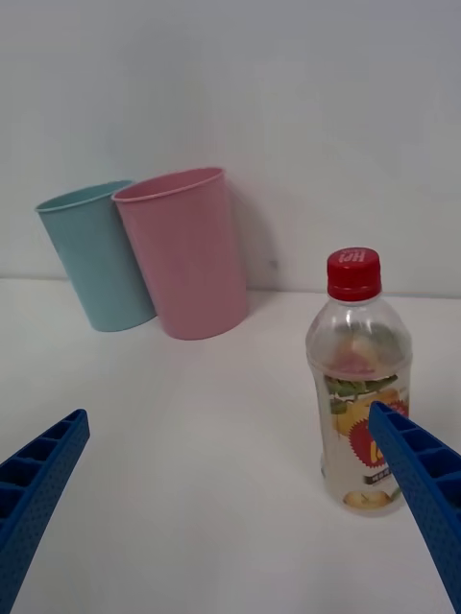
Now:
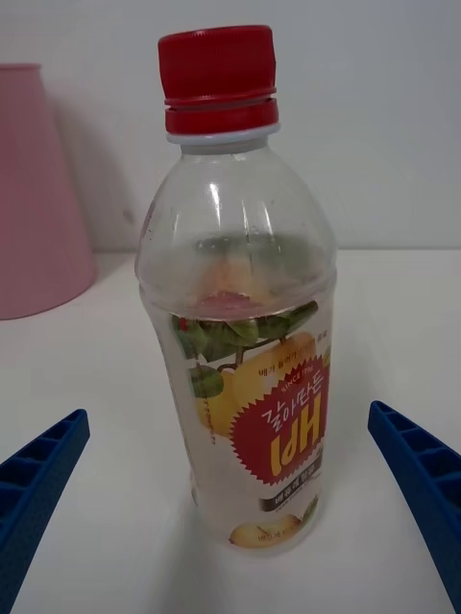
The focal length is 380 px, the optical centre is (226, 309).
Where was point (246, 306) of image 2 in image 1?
[360, 375]
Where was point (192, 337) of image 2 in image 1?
[333, 385]
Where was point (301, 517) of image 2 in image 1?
[390, 495]
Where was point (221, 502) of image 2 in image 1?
[340, 474]
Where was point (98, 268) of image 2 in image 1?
[250, 303]
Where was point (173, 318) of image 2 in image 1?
[325, 375]
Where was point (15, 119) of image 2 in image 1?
[210, 211]
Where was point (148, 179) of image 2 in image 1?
[292, 238]
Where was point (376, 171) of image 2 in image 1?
out of view
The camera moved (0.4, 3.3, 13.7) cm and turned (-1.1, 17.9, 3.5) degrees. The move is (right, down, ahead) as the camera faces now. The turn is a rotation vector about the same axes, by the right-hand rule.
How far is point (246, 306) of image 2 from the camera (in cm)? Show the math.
Same point in image 1: (360, 375)
Lens distortion: small
With the camera's turn undone = (360, 375) rotated by (1.1, -17.9, -3.5) degrees = (239, 360)
Disparity in y = 360 − 306 = 54 px
Pixels from centre = 360 − 309 = 51 px
Depth = (focal length × move down − pixels from centre × move ahead) ÷ disparity = (380 × 3.3 − 51 × 13.7) ÷ 54 = (1254 − 698.7) ÷ 54 = 555.3 ÷ 54 = 10.3 cm
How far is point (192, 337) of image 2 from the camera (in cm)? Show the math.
Same point in image 1: (333, 385)
Lens distortion: small
With the camera's turn undone = (333, 385) rotated by (1.1, -17.9, -3.5) degrees = (215, 372)
Disparity in y = 372 − 337 = 35 px
Pixels from centre = 372 − 309 = 63 px
Depth = (focal length × move down − pixels from centre × move ahead) ÷ disparity = (380 × 3.3 − 63 × 13.7) ÷ 35 = (1254 − 863.1) ÷ 35 = 390.9 ÷ 35 = 11.2 cm
